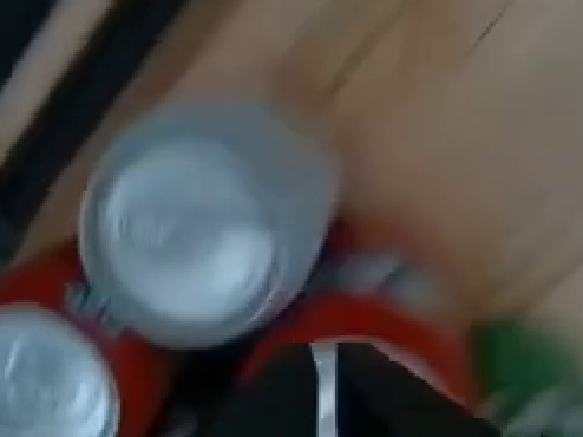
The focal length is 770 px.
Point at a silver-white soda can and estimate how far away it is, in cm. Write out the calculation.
Pixel: (208, 201)
Opposite edges: (126, 320), (283, 119)
Span in the image = √((283 − 126)² + (320 − 119)²) = 255 px
Physical span ≈ 6.7 cm
Distance from the camera = focal length × physical span ÷ span in the image = 770 × 6.7 ÷ 255 = 20.2 cm
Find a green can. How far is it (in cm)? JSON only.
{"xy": [546, 412], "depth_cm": 22.2}
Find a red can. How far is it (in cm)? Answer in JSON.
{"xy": [57, 379], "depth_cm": 21.1}
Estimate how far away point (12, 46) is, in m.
0.318
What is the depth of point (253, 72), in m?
0.300
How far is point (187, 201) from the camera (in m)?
0.190
